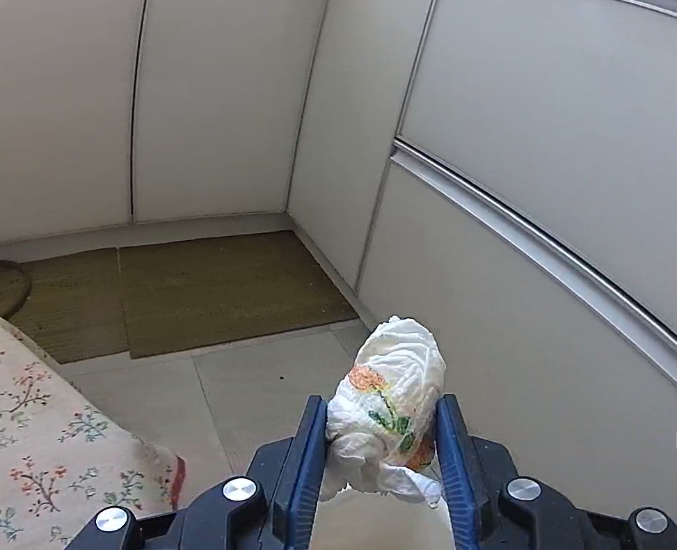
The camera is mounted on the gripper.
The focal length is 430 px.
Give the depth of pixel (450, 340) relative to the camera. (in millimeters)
622mm

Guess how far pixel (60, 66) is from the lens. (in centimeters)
65.9cm

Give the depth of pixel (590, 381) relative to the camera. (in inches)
16.2in

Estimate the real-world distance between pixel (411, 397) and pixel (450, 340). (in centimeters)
53.5cm

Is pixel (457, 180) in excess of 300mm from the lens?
yep

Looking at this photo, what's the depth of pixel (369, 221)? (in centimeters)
78.4cm

